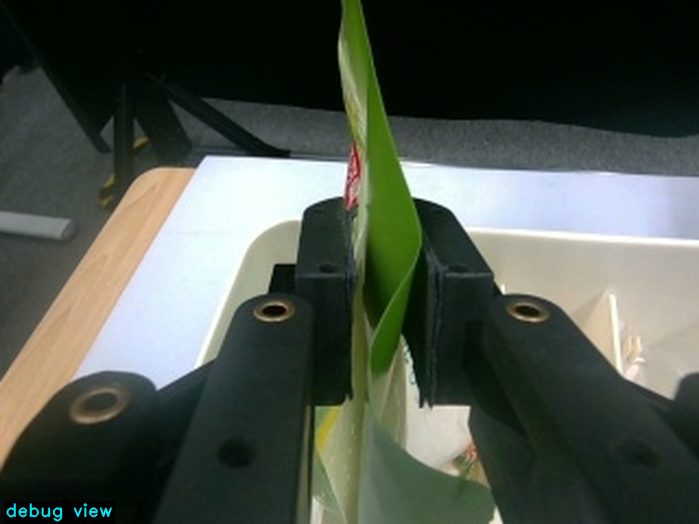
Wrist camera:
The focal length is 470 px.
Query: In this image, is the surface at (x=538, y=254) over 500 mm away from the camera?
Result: Nope
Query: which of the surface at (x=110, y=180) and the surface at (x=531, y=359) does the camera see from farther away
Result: surface at (x=110, y=180)
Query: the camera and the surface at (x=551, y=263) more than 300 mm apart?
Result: Nope
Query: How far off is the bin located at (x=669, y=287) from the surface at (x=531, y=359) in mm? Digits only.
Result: 183
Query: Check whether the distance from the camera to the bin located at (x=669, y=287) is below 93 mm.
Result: Nope
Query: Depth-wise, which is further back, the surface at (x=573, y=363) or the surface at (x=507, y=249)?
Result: surface at (x=507, y=249)
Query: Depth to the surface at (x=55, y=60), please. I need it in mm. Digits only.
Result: 1075
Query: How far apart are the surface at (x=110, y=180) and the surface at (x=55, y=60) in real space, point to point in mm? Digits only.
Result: 475
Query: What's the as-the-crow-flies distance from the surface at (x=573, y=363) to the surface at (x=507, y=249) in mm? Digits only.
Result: 155
